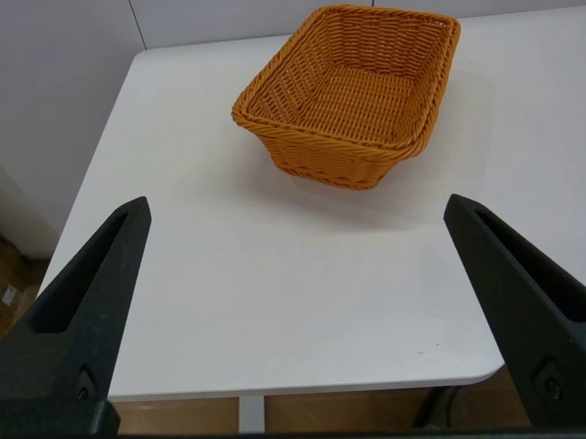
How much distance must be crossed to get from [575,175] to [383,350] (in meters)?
0.30

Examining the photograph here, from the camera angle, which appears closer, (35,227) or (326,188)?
(326,188)

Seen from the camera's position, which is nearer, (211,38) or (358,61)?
(358,61)

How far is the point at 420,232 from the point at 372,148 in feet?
0.35

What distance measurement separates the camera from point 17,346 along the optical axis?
68 millimetres

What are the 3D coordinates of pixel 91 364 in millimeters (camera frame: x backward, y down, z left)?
(-75, 29, 40)

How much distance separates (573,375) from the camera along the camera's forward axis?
0.07 m

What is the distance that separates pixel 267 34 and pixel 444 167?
391 mm

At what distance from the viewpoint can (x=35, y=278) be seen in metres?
1.23

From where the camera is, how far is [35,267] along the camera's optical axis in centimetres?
123.2

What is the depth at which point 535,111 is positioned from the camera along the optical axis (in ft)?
1.69

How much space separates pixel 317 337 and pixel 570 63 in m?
0.55

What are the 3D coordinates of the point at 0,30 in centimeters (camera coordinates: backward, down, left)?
(-62.7, -31.4, 48.3)

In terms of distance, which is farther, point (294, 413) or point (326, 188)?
point (294, 413)

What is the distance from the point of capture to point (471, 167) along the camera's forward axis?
1.496 ft

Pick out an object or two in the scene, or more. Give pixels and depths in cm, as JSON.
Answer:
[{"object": "orange-tan basket", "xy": [351, 91], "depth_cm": 54.7}]

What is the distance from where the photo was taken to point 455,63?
590 millimetres

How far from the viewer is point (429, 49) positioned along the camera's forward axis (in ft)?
1.71
